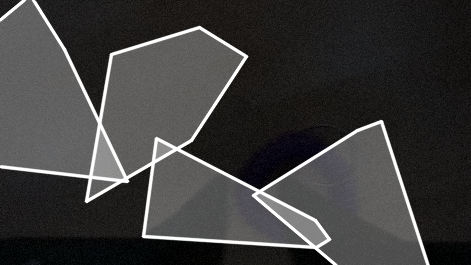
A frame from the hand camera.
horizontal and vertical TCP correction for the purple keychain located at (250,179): 0.5 cm to the left / 1.2 cm up
